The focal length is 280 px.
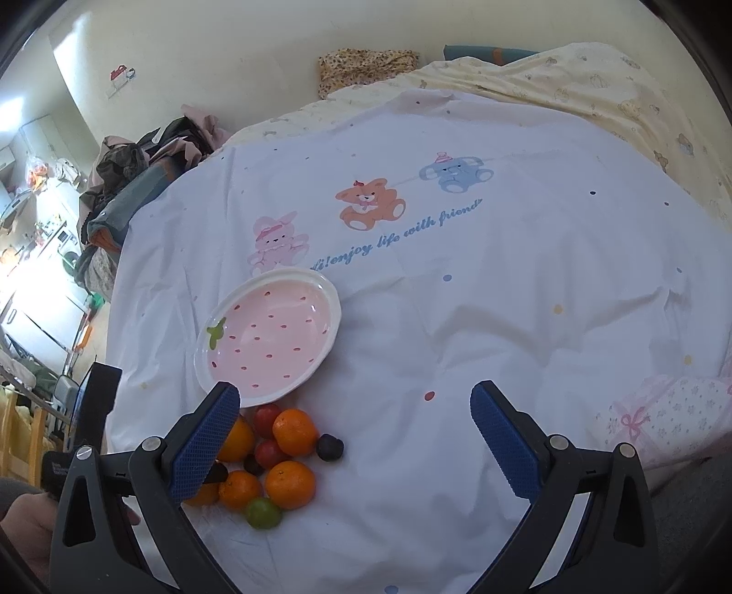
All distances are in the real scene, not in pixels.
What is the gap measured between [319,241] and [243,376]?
22.0 cm

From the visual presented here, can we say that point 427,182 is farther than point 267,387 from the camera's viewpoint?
Yes

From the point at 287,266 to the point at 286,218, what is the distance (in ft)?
0.42

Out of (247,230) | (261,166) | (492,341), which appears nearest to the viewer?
(492,341)

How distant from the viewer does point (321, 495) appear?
193 millimetres

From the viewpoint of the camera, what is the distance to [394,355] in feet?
0.87

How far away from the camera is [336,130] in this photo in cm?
71.4

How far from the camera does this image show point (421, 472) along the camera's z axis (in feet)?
0.60

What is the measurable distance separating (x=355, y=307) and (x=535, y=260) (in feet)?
0.71

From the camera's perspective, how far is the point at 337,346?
0.952ft

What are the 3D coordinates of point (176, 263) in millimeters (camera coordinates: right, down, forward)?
(-355, -80, 480)

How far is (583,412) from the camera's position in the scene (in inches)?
6.46

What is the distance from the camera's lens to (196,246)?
49.6 cm

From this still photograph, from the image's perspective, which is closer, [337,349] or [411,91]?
[337,349]

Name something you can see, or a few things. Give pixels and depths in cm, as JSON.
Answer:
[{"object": "empty strawberry plate", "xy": [270, 334], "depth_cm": 33.8}]

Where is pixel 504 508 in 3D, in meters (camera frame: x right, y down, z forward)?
(0.109, 0.149, 0.142)

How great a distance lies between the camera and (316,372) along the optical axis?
279 mm

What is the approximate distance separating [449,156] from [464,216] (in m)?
0.19
